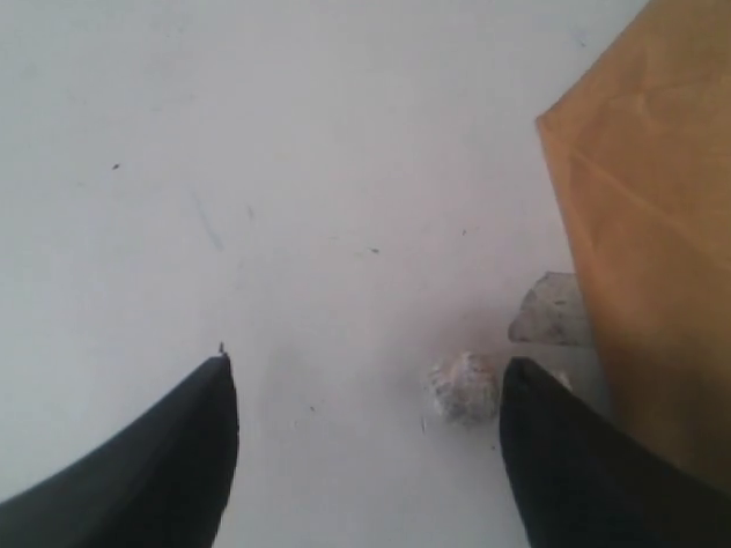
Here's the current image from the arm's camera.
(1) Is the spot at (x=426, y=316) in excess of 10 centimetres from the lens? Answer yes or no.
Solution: Yes
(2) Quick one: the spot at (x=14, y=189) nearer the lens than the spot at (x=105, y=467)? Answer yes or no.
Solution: No
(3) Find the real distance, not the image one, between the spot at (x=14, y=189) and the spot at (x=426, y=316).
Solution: 11.4 centimetres
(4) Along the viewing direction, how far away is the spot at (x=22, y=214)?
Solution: 14.8 centimetres
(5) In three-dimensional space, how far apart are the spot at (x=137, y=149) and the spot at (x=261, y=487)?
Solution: 9.5 centimetres
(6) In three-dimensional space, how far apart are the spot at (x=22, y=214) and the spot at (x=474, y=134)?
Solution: 12.5 centimetres
